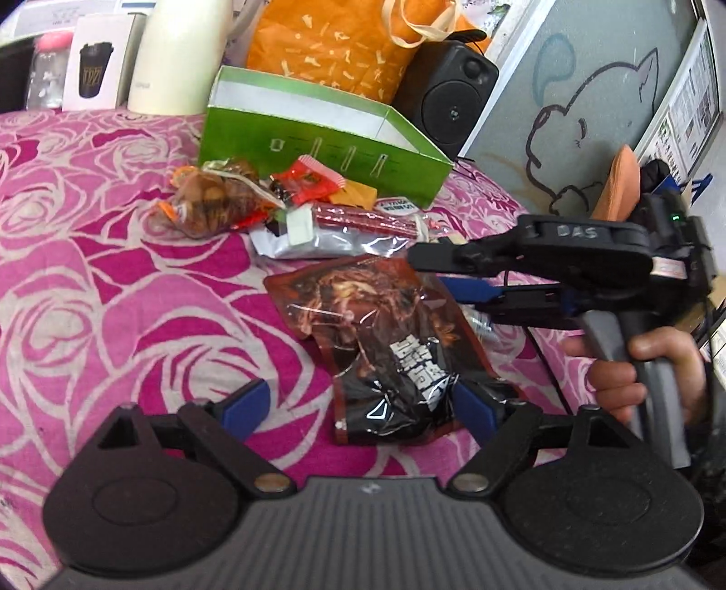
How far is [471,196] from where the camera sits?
1.691 ft

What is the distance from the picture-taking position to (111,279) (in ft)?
0.47

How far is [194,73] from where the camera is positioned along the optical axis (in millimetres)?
312

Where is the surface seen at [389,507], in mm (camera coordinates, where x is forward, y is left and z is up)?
(53, -3, -37)

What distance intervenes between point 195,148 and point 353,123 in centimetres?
27.4

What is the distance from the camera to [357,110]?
457 millimetres

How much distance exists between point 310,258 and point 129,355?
0.13 m

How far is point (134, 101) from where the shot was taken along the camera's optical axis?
297mm

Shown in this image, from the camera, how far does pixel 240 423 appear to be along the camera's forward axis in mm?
106

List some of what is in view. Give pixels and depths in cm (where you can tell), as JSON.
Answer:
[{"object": "orange bag", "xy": [345, 45], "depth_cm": 40.4}, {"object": "green box", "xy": [318, 140], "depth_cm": 28.4}, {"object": "black speaker", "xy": [449, 95], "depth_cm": 44.9}, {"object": "large dark brown snack pouch", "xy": [386, 345]}, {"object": "red packet", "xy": [313, 177], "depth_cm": 24.7}, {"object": "cream thermos jug", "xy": [177, 58], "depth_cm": 28.3}]

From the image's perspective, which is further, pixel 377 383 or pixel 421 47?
pixel 421 47

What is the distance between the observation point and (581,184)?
0.99 meters

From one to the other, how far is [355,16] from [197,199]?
0.42m

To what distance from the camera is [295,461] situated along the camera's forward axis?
12.5 centimetres

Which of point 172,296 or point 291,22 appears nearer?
point 172,296

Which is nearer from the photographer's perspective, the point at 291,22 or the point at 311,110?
the point at 291,22

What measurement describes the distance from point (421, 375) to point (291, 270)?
0.11 m

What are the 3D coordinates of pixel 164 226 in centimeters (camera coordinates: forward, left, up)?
(18.9, 13.8, 5.0)
